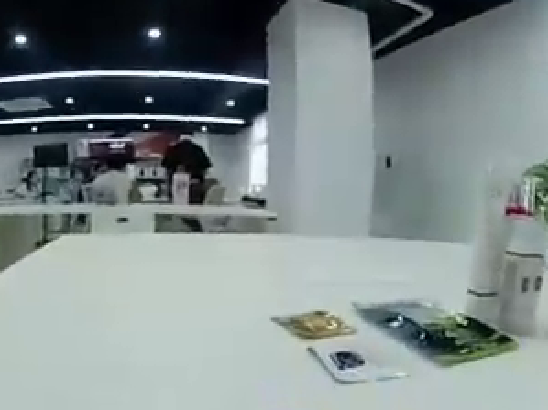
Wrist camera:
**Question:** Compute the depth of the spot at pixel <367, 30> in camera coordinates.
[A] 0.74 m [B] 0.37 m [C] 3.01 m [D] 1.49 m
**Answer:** C

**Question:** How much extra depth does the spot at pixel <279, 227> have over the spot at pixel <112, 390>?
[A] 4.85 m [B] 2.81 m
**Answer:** B

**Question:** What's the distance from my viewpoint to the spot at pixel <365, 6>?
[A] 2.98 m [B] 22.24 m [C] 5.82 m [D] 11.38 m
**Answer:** A

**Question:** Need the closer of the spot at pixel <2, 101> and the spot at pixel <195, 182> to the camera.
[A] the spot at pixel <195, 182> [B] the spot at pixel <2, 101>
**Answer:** A

